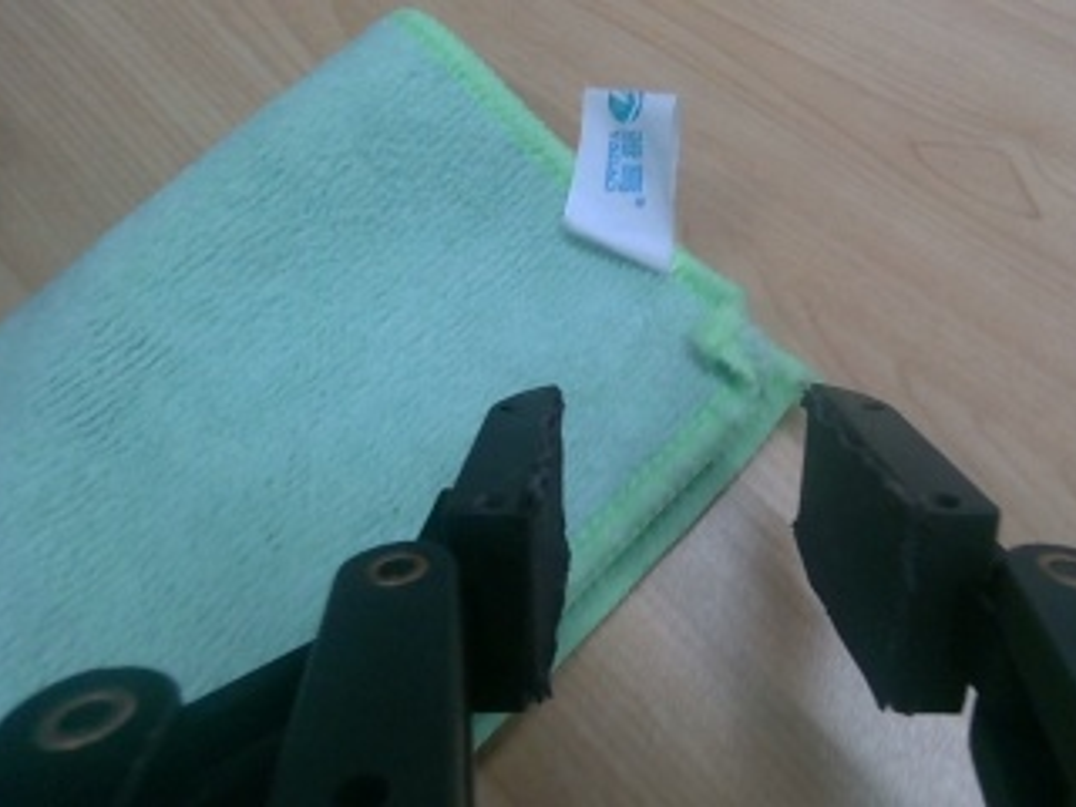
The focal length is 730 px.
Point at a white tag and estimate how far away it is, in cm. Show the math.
Location: (620, 213)
Edges: (571, 176), (675, 182)
Apparent span = √((675 - 571)² + (182 - 176)²) = 104 px
Real span ≈ 2.1 cm
Distance from the camera = focal length · real span / apparent span = 730 · 2.1 / 104 = 14.7 cm
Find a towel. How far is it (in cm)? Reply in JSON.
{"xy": [200, 428], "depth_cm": 13.0}
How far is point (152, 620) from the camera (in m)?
0.102
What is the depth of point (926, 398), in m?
0.137
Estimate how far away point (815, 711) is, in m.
0.115
